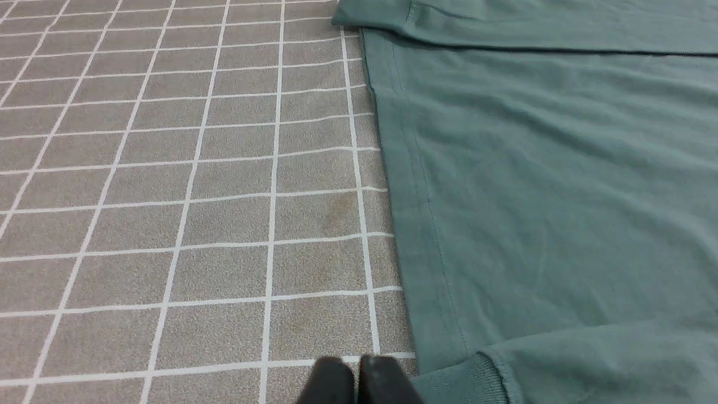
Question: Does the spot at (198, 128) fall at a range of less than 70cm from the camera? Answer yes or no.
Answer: yes

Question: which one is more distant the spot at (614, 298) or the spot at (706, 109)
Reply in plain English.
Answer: The spot at (706, 109) is farther.

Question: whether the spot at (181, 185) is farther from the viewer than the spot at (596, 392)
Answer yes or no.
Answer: yes

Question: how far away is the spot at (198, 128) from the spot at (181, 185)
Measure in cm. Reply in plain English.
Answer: Approximately 6.2cm.

